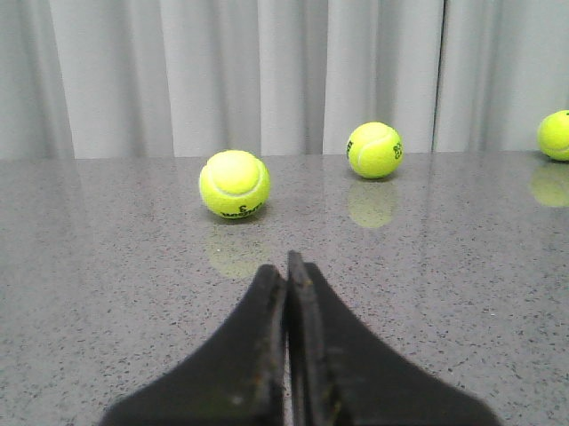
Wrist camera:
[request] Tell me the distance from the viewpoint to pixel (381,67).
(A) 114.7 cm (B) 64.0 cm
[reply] (B) 64.0 cm
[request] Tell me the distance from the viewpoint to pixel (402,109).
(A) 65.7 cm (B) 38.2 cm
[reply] (A) 65.7 cm
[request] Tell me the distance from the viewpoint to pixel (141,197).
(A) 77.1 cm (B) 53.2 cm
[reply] (B) 53.2 cm
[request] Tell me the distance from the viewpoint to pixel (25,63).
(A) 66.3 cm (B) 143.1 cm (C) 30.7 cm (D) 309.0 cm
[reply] (A) 66.3 cm
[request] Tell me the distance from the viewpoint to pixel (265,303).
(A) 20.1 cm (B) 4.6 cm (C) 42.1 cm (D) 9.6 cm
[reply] (D) 9.6 cm
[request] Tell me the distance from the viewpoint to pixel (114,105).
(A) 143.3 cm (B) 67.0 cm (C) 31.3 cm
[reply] (B) 67.0 cm
